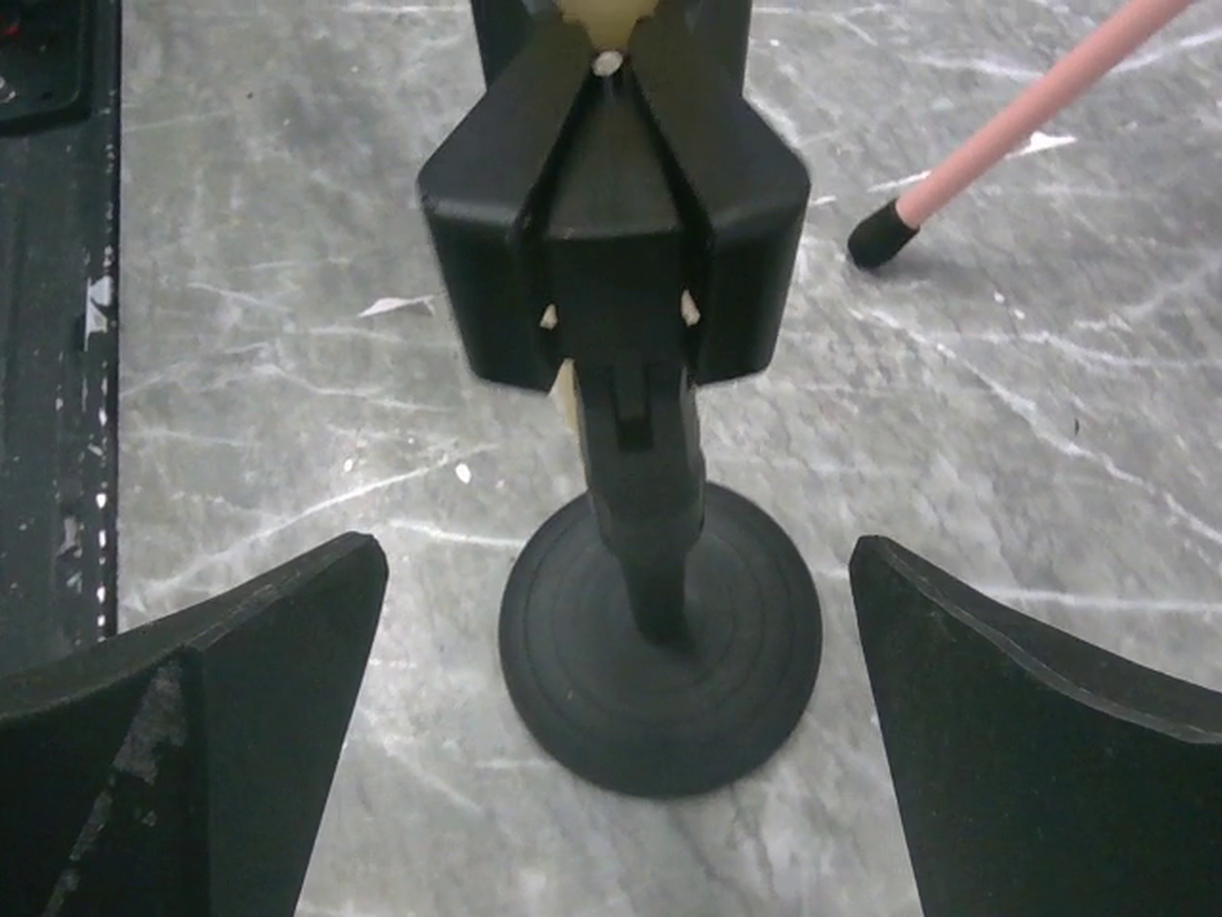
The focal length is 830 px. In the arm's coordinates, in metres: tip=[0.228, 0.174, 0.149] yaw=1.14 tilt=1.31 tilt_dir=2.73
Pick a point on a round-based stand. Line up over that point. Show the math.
Round-based stand: pixel (659, 717)
Spot straight below the gripper: (611, 558)
Offset right in the image ≈ 0.005 m
Offset up in the image ≈ -0.009 m
Image right, in the arm's axes = (cos(yaw), sin(yaw)) = (cos(1.14), sin(1.14)) = (0.418, 0.909)
Image up, in the arm's axes = (-sin(yaw), cos(yaw)) = (-0.909, 0.418)
Move = offset right · image right + offset up · image up = 0.005 · (0.418, 0.909) + (-0.009) · (-0.909, 0.418) = (0.010, 0.001) m
Goal = tip + move = (0.228, 0.174) + (0.010, 0.001) = (0.238, 0.175) m
Distance to move = √(0.010² + 0.001²) = 0.010 m
Already lined up (within 0.02 m)? 0.010 < 0.02, so yes
